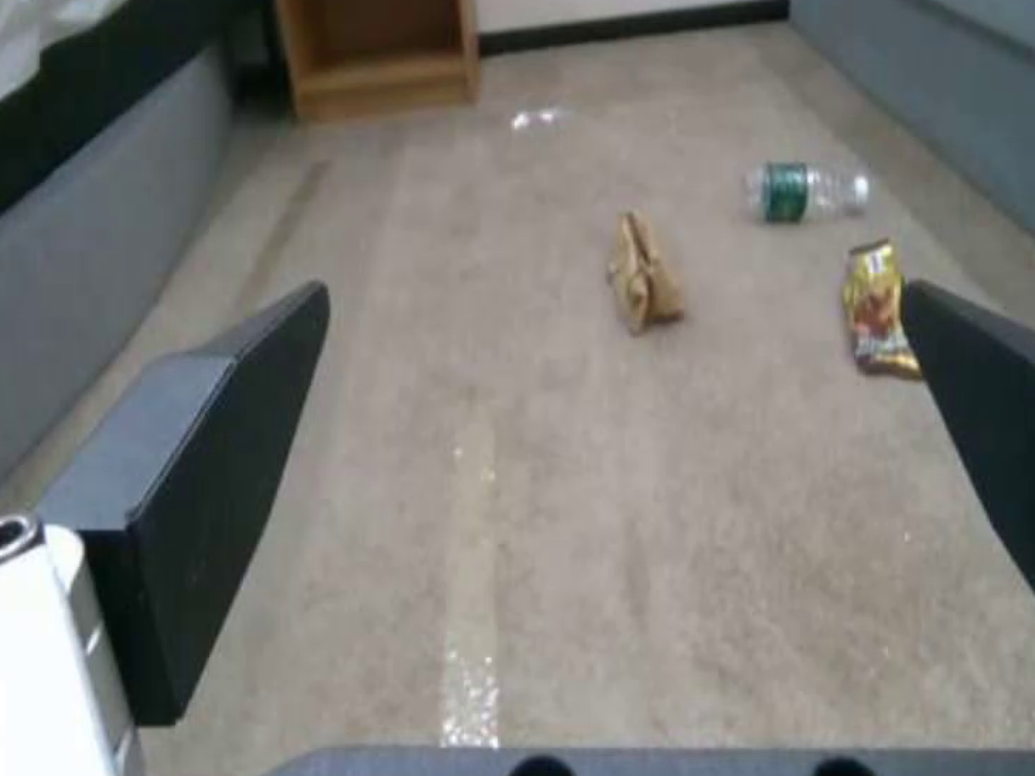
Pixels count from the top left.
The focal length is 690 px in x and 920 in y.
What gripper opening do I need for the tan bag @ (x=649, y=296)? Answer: 7.4 centimetres or so.
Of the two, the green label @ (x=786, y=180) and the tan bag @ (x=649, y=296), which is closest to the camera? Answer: That would be the tan bag.
